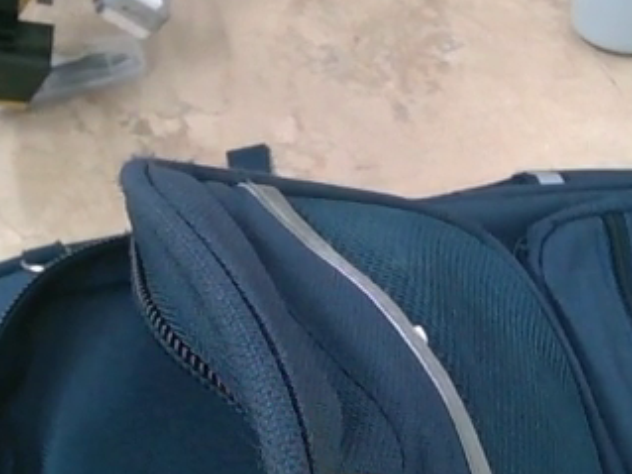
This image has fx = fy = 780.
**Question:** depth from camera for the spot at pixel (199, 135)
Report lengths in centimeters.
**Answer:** It's about 48.4 cm away.

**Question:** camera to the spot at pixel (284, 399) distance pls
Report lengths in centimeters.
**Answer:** Around 8.1 cm.

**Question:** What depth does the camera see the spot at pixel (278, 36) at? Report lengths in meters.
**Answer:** Maybe 0.549 m.

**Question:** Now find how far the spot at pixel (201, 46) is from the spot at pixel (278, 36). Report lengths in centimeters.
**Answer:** Roughly 5.5 cm.

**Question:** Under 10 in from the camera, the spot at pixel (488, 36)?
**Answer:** no

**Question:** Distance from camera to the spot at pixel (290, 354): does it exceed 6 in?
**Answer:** no

